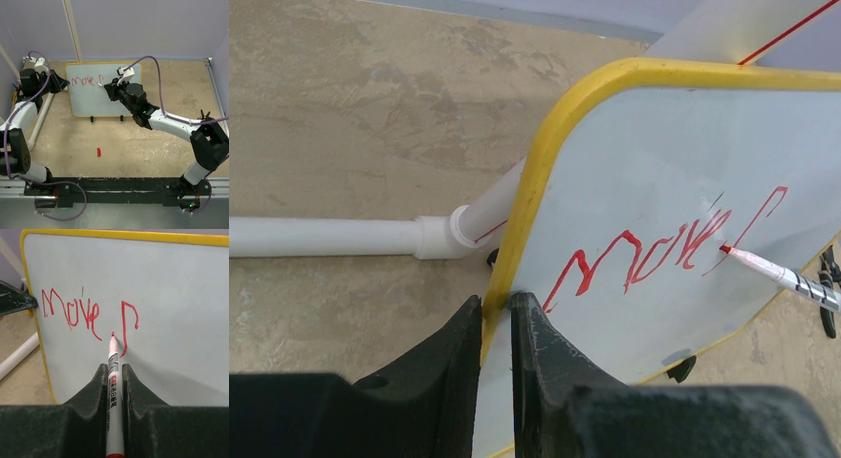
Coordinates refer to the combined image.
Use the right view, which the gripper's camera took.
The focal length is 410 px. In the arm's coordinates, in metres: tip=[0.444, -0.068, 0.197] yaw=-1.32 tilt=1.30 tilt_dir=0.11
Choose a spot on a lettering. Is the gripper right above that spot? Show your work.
Lettering: pixel (649, 258)
Spot straight below the gripper: (503, 299)
Offset right in the picture ≈ 0.069 m
Offset up in the picture ≈ 0.026 m
Picture right, in the arm's axes = (cos(yaw), sin(yaw)) = (cos(-1.32), sin(-1.32)) = (0.248, -0.969)
Picture up, in the arm's axes = (-sin(yaw), cos(yaw)) = (0.969, 0.248)
Move = offset right × picture right + offset up × picture up = 0.069 × (0.248, -0.969) + 0.026 × (0.969, 0.248) = (0.042, -0.060) m
Goal = tip + move = (0.444, -0.068) + (0.042, -0.060) = (0.486, -0.128) m
Distance to move = √(0.042² + (-0.060)²) = 0.073 m
Lined up (within 0.02 m)? 0.073 ≥ 0.02, so no
